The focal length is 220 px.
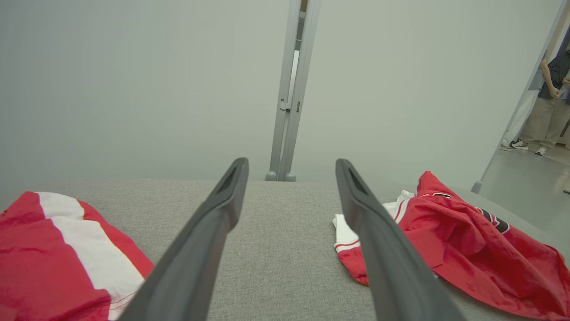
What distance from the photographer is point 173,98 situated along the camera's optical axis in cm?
63.8

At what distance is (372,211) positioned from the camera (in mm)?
77

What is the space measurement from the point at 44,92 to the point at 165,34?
381 mm

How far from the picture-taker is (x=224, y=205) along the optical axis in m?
0.08

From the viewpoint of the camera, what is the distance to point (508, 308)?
0.24 m

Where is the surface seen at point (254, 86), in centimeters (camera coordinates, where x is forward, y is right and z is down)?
(66.8, -9.2, -20.7)

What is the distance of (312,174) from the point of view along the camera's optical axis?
82.2 cm

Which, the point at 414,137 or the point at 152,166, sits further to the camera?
the point at 414,137

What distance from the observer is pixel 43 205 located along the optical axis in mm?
257

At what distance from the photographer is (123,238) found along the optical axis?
10.24 inches

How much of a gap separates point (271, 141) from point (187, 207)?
1.432ft

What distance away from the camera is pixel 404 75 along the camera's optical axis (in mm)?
733

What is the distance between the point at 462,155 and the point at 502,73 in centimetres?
34.6

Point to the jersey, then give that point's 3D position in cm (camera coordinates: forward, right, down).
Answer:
(467,236), at (28.1, 24.5, 11.1)

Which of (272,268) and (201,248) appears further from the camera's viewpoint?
(272,268)

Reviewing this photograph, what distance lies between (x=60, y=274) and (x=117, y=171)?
0.59 meters

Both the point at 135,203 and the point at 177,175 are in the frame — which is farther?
the point at 177,175

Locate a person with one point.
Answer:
(547, 102)

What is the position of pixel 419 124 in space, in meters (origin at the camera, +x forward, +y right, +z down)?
(0.820, 0.512, -0.111)
